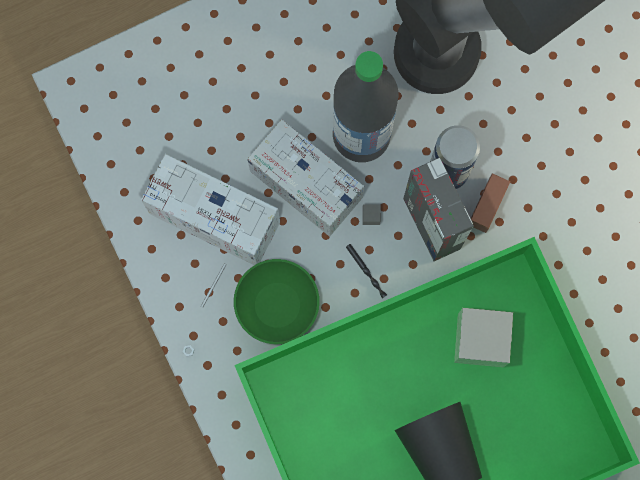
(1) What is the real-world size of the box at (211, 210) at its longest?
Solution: 0.5 ft.
